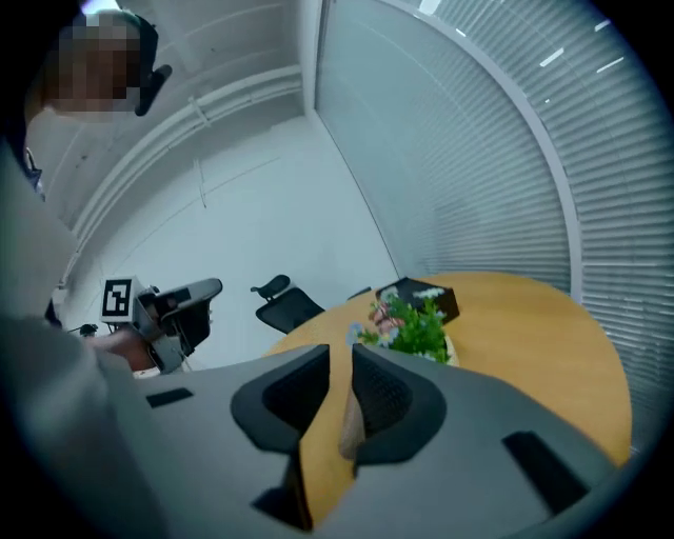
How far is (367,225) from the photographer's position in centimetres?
139.2

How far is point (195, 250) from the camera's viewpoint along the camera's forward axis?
4.137ft

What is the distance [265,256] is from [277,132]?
1.403m

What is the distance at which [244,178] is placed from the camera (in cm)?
134.1

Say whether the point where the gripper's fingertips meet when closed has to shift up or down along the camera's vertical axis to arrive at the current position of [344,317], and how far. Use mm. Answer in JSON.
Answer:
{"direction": "down", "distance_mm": 158}

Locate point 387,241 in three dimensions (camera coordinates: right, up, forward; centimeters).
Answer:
(35.5, 20.9, 120.8)

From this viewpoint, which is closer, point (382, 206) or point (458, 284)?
point (458, 284)

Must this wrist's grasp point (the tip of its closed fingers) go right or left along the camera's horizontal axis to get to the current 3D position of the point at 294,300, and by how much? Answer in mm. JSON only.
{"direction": "left", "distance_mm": 388}

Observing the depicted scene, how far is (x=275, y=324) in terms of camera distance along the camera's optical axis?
0.993 meters

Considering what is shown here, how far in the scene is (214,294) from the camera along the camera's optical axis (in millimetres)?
206

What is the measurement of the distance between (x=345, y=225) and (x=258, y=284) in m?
0.970

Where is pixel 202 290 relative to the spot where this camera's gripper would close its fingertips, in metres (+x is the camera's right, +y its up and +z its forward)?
(-0.195, 0.021, 0.082)

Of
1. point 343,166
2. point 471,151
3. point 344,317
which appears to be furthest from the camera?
point 343,166

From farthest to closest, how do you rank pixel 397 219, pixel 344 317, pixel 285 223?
pixel 285 223, pixel 397 219, pixel 344 317

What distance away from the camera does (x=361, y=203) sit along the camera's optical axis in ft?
4.167

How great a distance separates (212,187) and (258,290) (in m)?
1.255

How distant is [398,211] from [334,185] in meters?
0.798

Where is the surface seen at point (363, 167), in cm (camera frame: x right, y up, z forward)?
(15.7, 70.6, 100.6)

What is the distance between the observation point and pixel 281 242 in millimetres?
1392

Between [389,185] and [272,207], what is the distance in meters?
1.069

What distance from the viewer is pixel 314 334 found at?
628 millimetres

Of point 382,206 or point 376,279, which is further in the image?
point 376,279

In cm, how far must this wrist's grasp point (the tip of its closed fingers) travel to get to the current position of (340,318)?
59.1

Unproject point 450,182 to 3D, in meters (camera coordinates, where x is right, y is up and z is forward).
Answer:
(0.412, 0.326, 0.494)

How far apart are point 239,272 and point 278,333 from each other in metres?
0.682

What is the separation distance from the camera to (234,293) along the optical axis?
1.330 metres

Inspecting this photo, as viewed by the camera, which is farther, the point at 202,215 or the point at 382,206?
the point at 202,215
